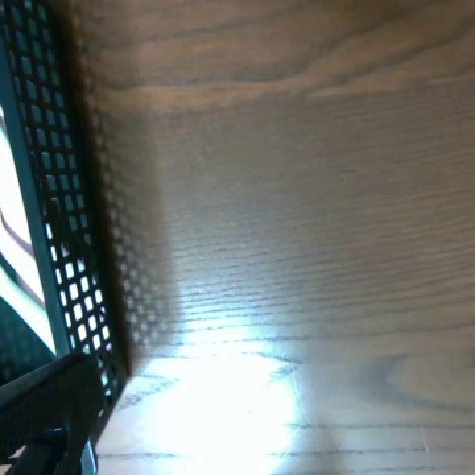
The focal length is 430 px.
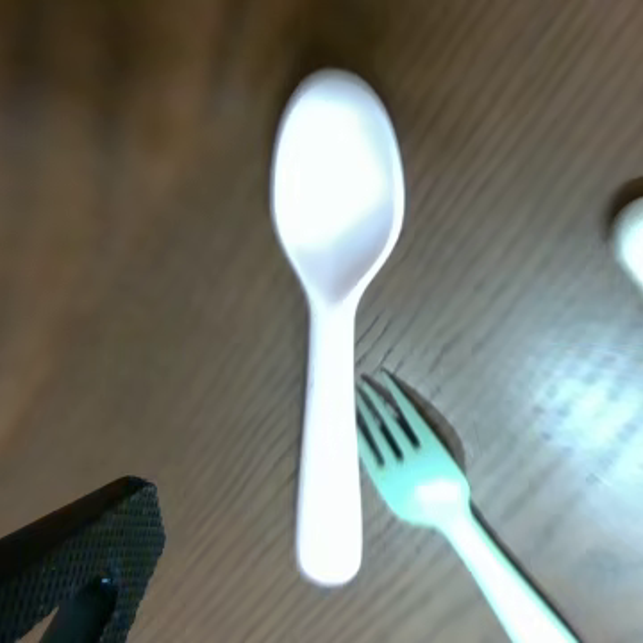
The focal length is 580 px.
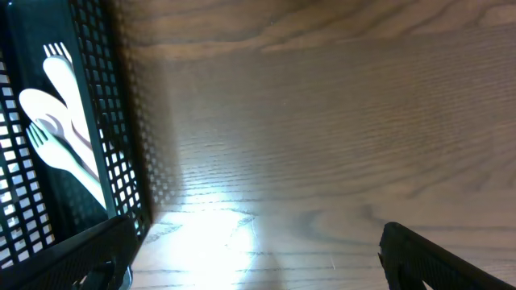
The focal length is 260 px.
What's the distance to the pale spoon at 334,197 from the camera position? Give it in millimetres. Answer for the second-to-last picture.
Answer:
140
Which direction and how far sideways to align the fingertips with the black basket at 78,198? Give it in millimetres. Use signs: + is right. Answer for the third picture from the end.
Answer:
-134
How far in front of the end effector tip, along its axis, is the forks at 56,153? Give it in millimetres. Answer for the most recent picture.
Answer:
158
